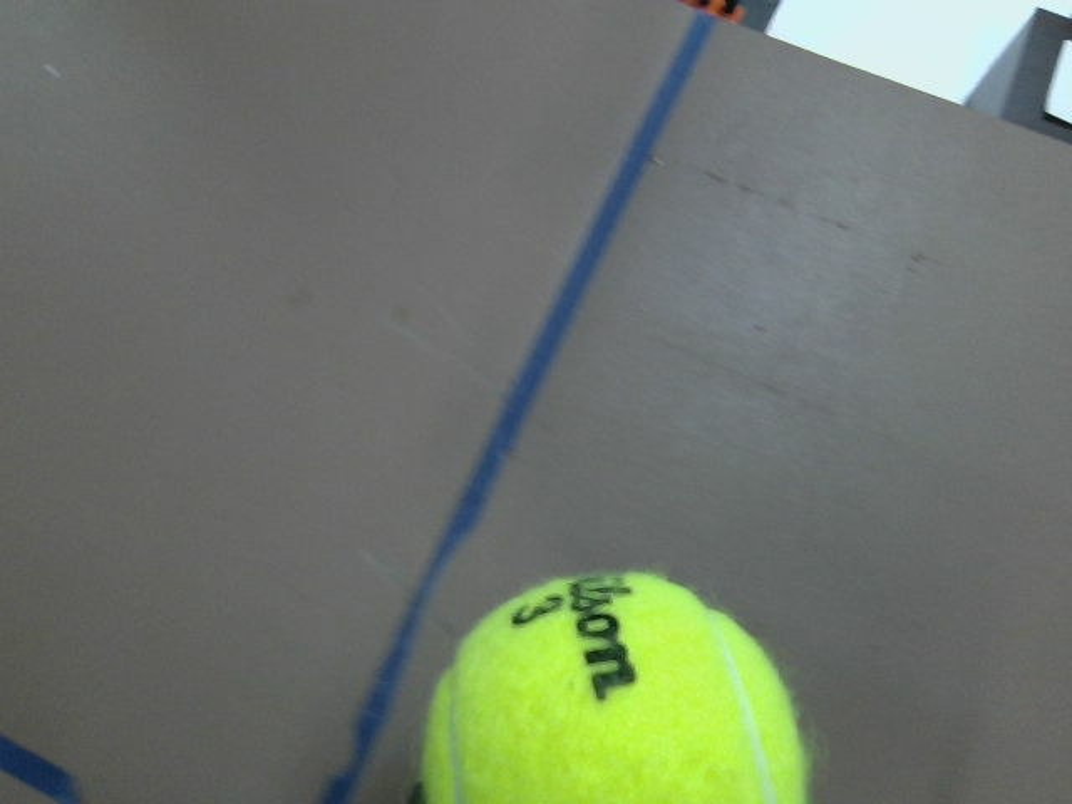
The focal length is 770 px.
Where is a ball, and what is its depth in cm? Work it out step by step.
Location: (600, 687)
Edge pixels: (438, 688), (784, 688)
Apparent span = 784 − 438 = 346 px
Physical span ≈ 6.6 cm
Distance = focal length × physical span ÷ apparent span = 770 × 6.6 ÷ 346 = 14.7 cm
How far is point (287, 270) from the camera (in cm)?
32.2
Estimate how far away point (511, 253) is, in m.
0.322
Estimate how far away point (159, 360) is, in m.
0.313
